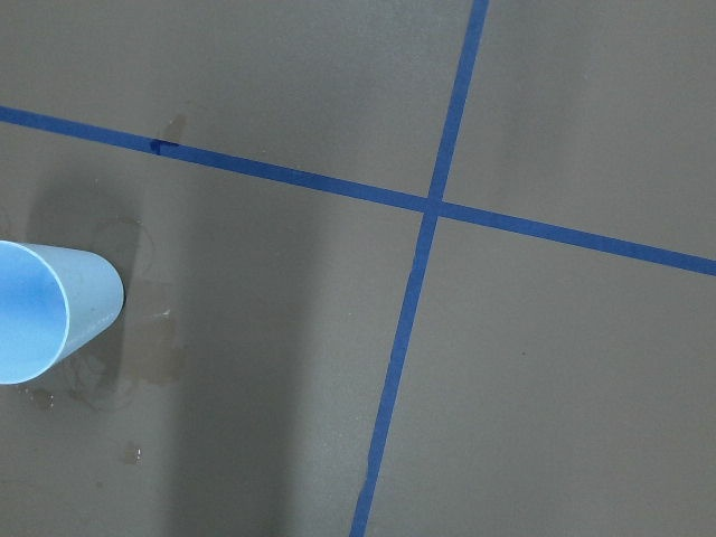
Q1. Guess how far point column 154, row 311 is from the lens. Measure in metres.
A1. Approx. 0.354 metres.

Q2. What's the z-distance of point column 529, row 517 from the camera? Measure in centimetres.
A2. Approx. 36.2 centimetres.

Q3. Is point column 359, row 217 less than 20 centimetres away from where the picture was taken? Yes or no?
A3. No.

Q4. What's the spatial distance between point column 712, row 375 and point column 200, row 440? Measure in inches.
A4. Approx. 14.0 inches.

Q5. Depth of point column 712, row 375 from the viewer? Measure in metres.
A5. Approx. 0.350 metres.

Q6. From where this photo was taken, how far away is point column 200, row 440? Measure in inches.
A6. Approx. 14.2 inches.

